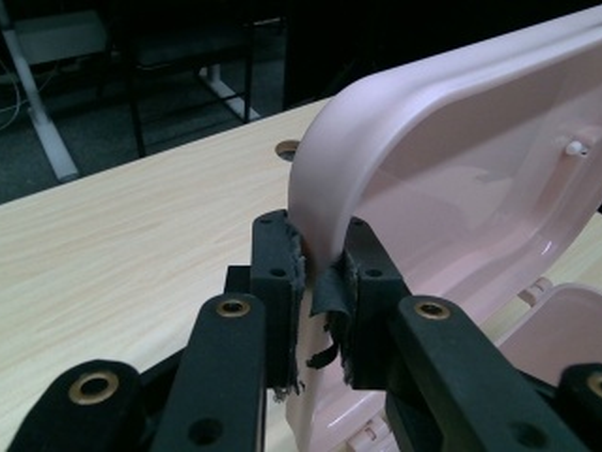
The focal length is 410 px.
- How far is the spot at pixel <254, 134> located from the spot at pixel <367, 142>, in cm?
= 49.7
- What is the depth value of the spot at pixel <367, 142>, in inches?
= 3.2
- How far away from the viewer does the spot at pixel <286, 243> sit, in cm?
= 9.1
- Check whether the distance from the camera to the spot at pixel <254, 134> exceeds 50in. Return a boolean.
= false
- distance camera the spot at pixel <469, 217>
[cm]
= 20.8
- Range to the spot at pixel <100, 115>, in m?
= 1.636
